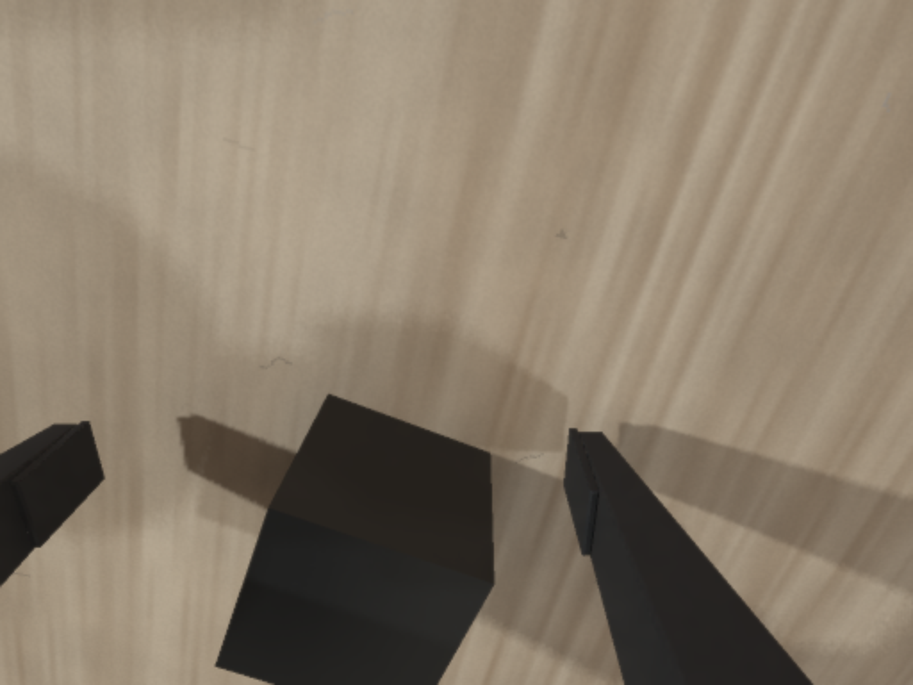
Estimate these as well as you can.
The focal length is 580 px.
> How far in front of the tool tip does pixel 307,82 sit along the gripper's pointing direction, ignoring sideways offset? I need it in centimeters.
1.4
> How far does the hand need to go straight ahead to be even with pixel 740,421? I need it in centimeters.
1.0
> What's the depth to pixel 59,386? I need it in centimeters.
13.4
